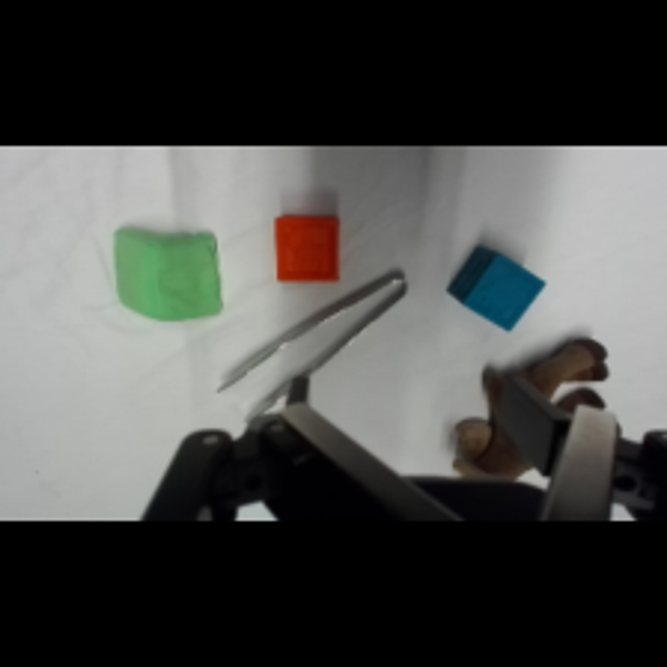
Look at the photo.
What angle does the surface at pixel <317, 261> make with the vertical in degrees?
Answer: 88
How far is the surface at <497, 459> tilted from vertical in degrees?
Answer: 37
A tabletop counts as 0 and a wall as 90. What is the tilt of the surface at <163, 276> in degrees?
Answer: 28
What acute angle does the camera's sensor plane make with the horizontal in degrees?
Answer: 18
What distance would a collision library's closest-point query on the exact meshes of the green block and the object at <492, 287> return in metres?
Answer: 0.23
